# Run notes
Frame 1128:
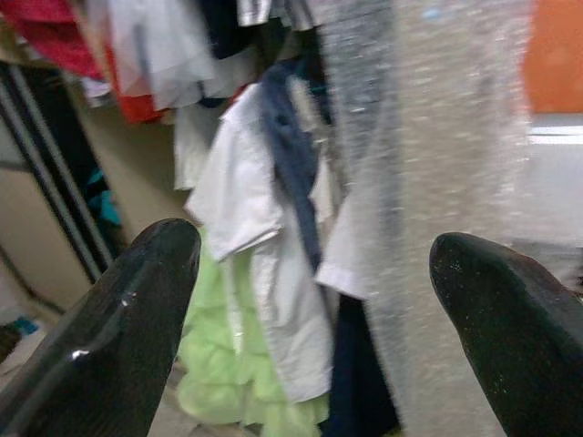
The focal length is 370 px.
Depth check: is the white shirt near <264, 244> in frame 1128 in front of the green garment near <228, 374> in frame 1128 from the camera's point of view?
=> Yep
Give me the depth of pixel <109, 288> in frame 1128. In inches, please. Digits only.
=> 2.6
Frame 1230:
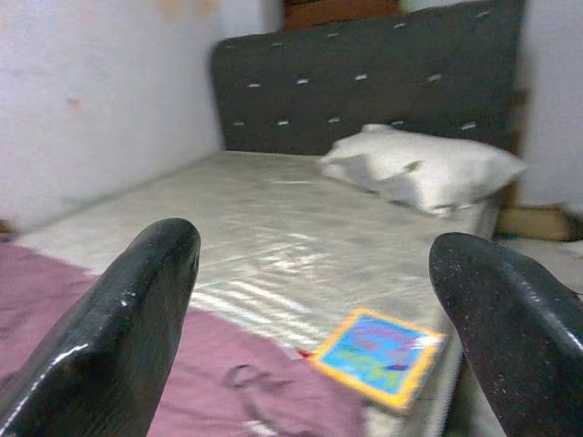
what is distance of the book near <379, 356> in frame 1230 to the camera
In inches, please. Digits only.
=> 23.1
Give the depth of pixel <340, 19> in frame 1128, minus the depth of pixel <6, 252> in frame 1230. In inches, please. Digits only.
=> -32.3
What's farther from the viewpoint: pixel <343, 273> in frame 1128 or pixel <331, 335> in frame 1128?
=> pixel <331, 335> in frame 1128
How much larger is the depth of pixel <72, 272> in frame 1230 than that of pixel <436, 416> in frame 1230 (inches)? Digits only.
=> 13.8
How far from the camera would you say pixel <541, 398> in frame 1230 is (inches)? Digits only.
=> 2.5
